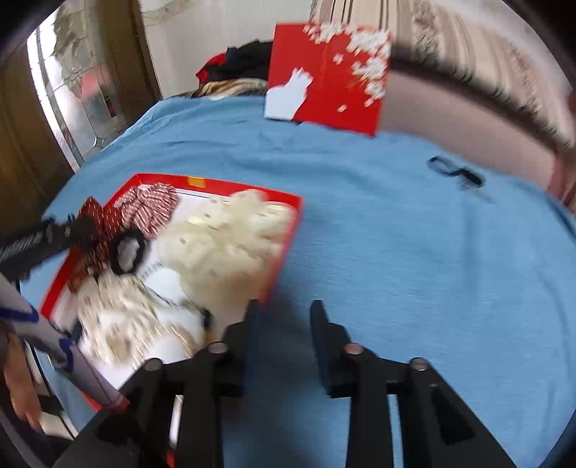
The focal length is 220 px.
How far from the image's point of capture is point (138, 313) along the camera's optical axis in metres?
0.15

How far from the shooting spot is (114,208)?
0.651 feet

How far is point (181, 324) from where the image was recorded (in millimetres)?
164

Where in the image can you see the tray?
(288, 238)

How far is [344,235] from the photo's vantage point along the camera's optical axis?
220 millimetres

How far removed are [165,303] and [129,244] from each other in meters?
0.09

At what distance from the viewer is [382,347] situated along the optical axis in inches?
6.03

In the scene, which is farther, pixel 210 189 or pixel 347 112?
pixel 347 112

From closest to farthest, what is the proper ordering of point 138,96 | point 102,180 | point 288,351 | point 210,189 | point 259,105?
point 288,351 < point 210,189 < point 102,180 < point 259,105 < point 138,96

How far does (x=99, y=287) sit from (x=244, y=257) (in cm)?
14.9

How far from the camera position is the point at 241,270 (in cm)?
18.0

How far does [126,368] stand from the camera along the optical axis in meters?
0.14

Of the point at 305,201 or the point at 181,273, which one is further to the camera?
the point at 305,201

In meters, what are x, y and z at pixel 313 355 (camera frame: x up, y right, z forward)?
(-0.081, 0.022, 0.155)

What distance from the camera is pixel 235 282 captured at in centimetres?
17.7

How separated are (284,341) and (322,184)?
192 millimetres

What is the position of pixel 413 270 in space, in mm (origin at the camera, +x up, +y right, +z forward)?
(-21, 126, 190)

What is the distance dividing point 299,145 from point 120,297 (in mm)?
324
